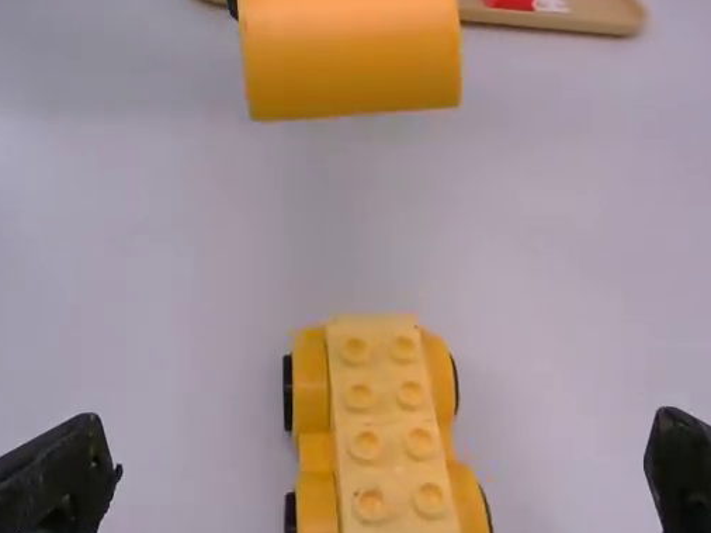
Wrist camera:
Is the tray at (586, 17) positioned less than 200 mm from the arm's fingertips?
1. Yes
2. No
2
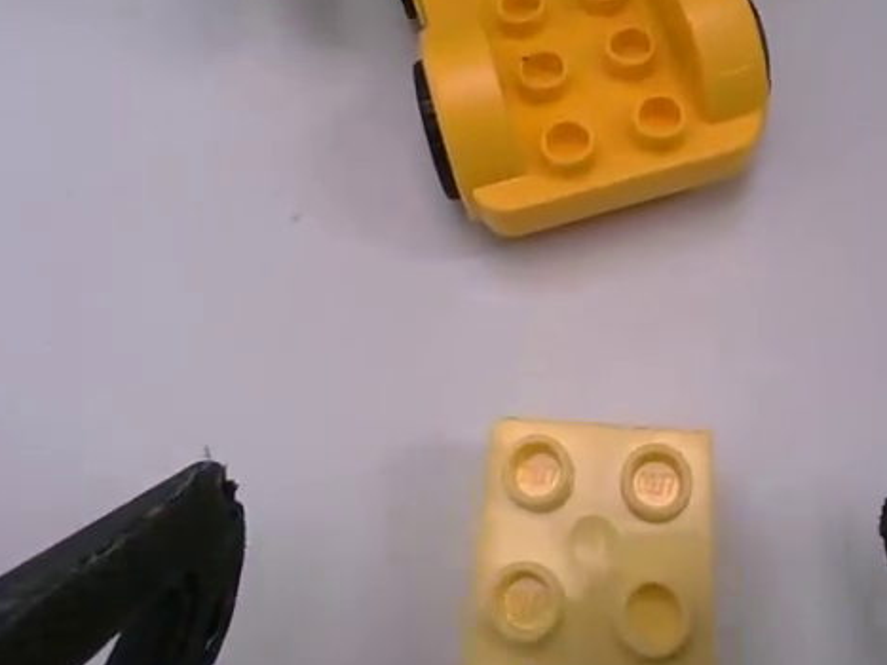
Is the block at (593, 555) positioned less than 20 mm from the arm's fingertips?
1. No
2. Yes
2
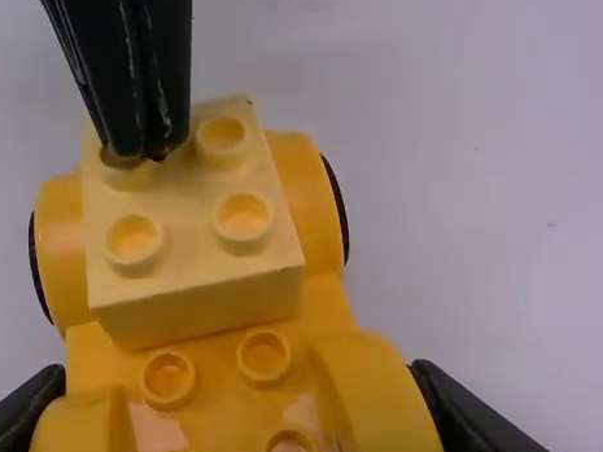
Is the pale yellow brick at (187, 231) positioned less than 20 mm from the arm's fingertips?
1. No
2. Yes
1
